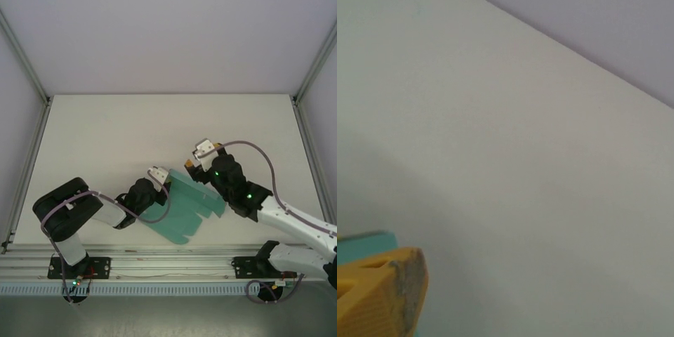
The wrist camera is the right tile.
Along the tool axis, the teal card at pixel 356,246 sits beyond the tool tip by 3.1 inches.
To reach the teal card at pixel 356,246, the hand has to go left.
